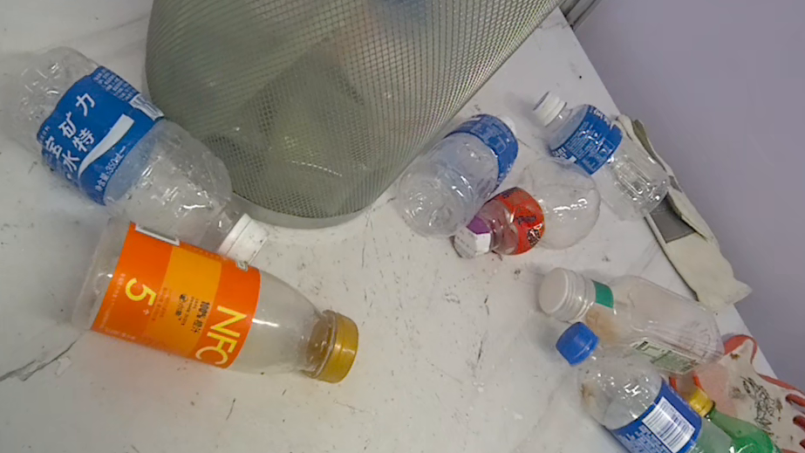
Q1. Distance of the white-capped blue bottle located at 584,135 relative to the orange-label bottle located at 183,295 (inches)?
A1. Roughly 18.6 in in a straight line.

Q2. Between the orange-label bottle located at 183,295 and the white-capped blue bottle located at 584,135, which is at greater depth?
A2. I'd go with the white-capped blue bottle.

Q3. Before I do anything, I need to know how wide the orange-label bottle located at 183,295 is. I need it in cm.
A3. That'd be about 7.3 cm.

